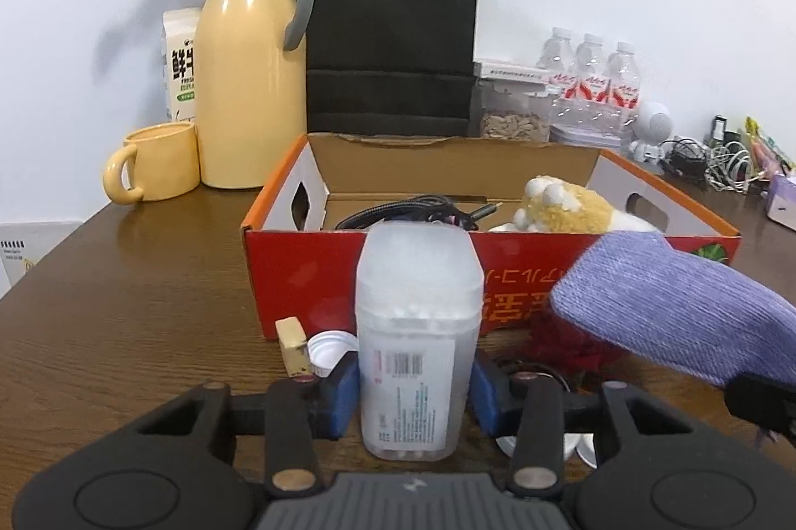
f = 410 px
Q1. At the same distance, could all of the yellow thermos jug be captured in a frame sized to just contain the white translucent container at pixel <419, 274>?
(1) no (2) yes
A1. (1) no

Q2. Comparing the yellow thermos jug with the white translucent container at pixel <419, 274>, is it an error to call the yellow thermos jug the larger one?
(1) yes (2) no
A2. (2) no

